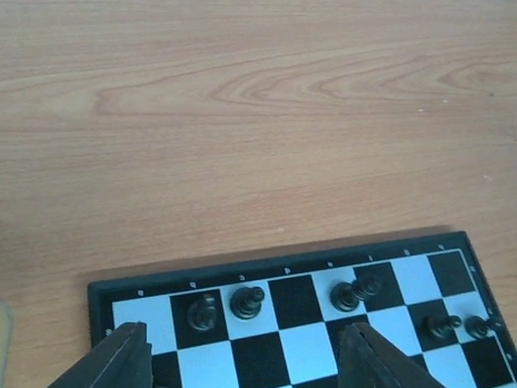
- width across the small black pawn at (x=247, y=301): 2cm.
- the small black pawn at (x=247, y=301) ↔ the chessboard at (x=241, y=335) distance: 2cm.
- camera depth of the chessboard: 26cm.
